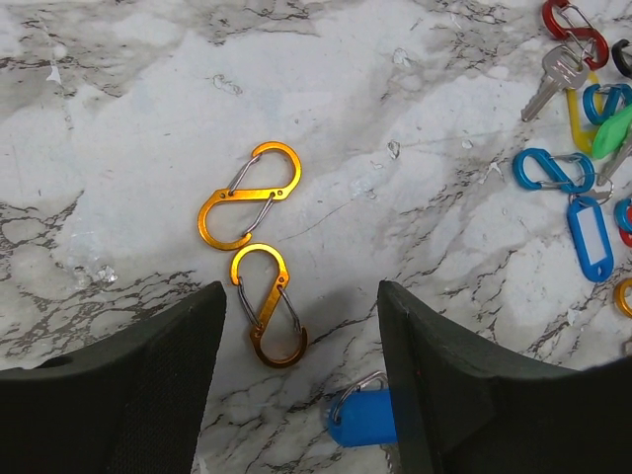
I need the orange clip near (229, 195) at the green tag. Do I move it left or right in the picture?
right

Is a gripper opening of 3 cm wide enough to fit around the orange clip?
yes

